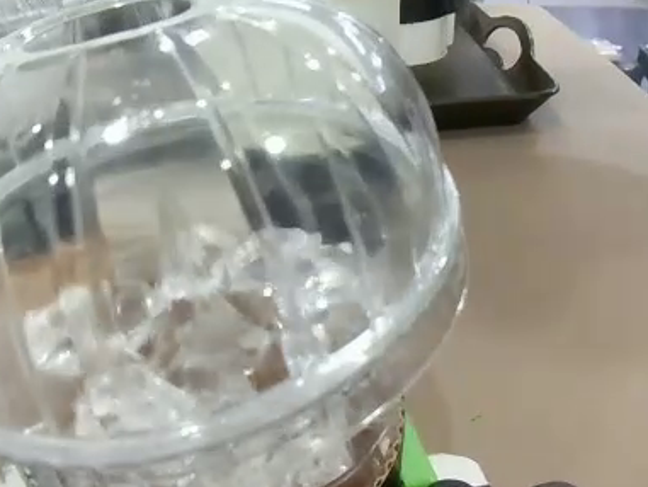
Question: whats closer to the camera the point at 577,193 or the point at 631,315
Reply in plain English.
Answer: The point at 631,315 is the nearer one.

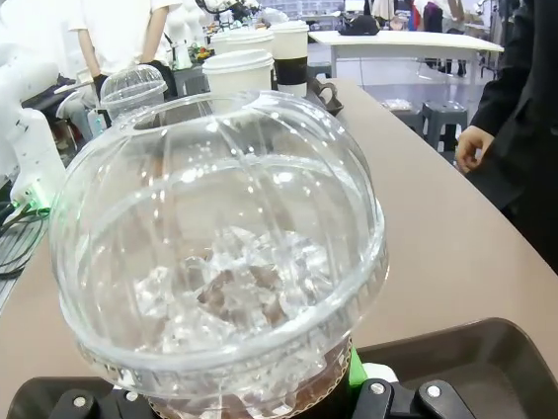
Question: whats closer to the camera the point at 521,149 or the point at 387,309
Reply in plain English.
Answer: The point at 387,309 is the nearer one.

